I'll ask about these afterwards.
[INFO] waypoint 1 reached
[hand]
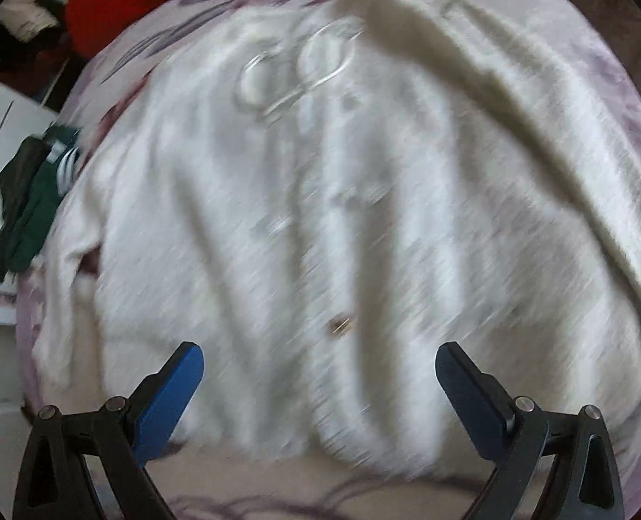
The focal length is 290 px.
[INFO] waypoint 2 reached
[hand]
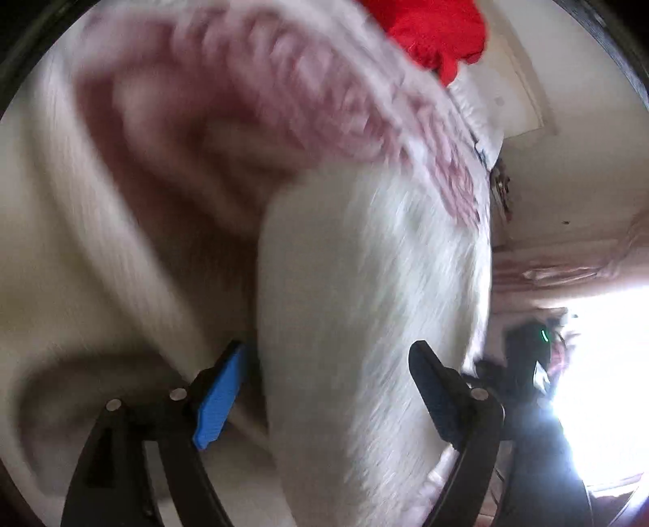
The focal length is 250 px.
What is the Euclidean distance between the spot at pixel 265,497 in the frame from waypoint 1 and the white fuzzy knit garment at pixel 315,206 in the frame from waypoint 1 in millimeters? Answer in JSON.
{"answer_mm": 244}

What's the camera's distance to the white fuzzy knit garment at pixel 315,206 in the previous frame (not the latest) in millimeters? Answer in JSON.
{"answer_mm": 206}

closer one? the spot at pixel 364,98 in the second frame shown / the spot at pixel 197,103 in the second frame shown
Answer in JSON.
{"answer": "spot at pixel 197,103 in the second frame shown"}

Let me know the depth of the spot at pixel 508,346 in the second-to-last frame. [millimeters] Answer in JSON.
{"answer_mm": 156}

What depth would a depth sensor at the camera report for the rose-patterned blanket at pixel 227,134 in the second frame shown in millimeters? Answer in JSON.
{"answer_mm": 154}

